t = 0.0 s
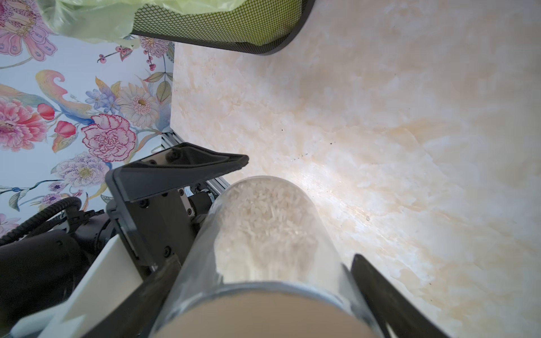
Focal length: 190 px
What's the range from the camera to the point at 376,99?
250 mm.
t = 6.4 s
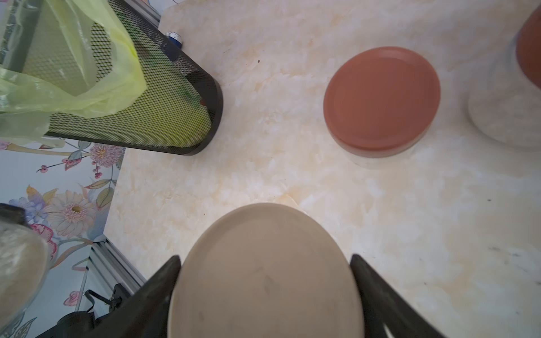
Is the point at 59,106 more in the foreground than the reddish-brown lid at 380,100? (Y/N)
N
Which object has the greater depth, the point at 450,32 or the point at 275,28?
The point at 275,28, I'd say.
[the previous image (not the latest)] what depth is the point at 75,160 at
About 545 mm.
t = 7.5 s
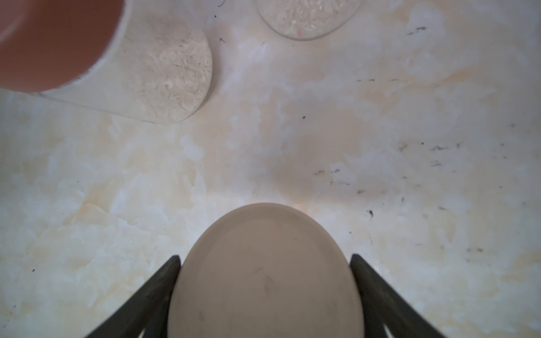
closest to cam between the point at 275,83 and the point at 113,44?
Should be the point at 113,44.
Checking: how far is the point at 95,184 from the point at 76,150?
It comes to 36 mm.
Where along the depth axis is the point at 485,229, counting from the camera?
That's 137 mm.
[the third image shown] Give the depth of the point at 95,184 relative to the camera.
The depth is 181 mm.
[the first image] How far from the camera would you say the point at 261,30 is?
Around 259 mm.
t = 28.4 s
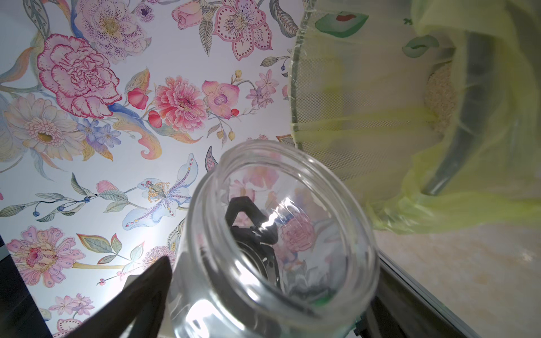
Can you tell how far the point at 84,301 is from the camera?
About 548 mm from the camera.
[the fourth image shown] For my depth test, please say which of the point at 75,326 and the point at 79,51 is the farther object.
It would be the point at 75,326.
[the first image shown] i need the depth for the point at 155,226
Its depth is about 133 mm.
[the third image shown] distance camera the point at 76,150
Roughly 183 mm from the viewpoint.
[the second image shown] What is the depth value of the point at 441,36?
Looks like 227 mm.
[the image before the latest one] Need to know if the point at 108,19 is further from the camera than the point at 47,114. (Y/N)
N
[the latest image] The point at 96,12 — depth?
About 412 mm from the camera.
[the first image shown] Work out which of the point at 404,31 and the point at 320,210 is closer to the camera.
The point at 404,31 is the nearer one.
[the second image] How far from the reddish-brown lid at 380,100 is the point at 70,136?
The distance is about 360 mm.
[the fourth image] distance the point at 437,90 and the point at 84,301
Straight line: 963 mm.
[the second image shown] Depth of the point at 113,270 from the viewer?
Estimated at 534 mm.
